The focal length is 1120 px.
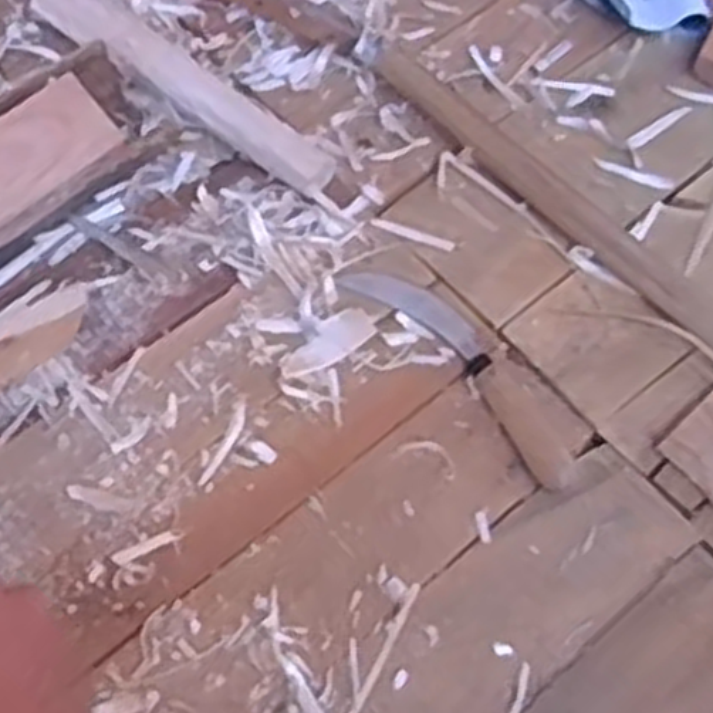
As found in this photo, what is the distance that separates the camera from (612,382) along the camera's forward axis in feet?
2.41

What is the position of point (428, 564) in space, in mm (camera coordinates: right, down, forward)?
(42, 123, 675)

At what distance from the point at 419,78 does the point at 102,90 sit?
9.09 inches

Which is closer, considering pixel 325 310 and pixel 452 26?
pixel 325 310

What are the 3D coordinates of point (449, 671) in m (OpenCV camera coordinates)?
(0.053, 0.178, 0.647)

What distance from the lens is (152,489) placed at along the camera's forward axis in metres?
0.68

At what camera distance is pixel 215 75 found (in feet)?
2.68

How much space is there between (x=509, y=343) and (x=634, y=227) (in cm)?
13.2

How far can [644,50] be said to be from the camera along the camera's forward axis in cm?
87.0

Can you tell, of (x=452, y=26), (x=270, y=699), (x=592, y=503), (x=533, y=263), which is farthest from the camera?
(x=452, y=26)

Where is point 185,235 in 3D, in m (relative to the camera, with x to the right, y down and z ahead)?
(-0.116, -0.083, 0.760)

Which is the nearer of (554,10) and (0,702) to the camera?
(0,702)

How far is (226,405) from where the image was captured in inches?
27.82

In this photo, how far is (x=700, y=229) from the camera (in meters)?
0.80

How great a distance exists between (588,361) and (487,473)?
0.10 m

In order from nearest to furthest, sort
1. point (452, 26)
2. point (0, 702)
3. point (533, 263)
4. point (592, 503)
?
point (0, 702)
point (592, 503)
point (533, 263)
point (452, 26)

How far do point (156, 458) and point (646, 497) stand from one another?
30.2cm

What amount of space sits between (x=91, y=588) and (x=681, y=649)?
341mm

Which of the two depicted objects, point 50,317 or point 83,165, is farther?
point 83,165

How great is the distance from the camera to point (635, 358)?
0.74 metres

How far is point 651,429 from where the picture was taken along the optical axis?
2.360 feet

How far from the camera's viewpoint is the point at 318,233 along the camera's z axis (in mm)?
761

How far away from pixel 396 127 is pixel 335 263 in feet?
0.43
